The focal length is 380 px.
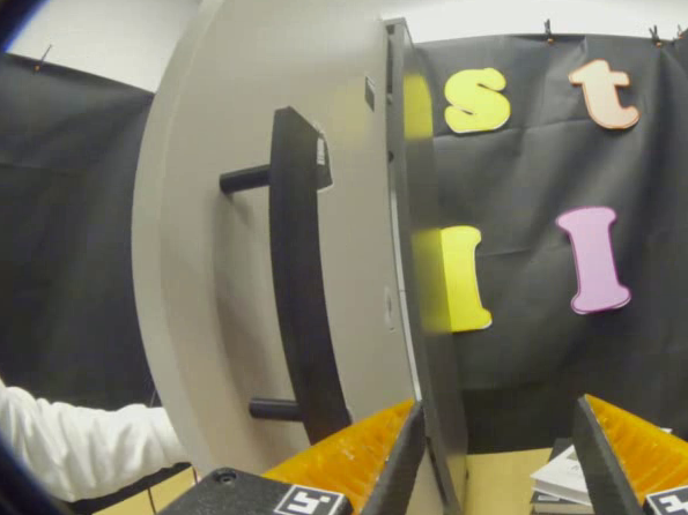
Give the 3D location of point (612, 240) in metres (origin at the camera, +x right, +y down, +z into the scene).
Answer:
(0.711, -0.056, 0.814)

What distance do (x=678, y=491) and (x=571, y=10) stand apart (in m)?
1.671

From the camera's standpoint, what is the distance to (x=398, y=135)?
0.505 metres

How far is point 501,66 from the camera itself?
106.7cm

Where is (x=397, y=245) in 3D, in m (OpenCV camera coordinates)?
(0.074, -0.019, 0.515)

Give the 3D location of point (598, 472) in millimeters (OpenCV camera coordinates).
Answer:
(72, 82, 81)

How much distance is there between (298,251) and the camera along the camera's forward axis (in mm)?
140

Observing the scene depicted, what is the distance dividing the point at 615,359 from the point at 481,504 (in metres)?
0.586

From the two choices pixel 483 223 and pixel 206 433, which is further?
pixel 483 223

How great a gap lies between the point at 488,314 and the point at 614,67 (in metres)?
1.047

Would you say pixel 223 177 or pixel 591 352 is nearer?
pixel 223 177

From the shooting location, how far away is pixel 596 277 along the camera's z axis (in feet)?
2.689

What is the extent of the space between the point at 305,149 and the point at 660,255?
3.399ft

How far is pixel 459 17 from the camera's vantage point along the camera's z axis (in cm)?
118.2

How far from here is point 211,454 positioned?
0.117 meters

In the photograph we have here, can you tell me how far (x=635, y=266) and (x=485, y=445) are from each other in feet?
2.444

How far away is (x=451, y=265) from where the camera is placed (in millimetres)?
1038

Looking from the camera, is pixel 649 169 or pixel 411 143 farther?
pixel 649 169

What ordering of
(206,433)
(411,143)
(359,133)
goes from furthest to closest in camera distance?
(411,143) → (359,133) → (206,433)

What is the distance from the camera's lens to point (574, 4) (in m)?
0.970

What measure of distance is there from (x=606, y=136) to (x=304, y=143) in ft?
3.627

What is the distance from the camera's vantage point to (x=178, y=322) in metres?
0.124

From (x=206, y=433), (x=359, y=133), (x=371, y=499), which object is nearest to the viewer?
(x=371, y=499)
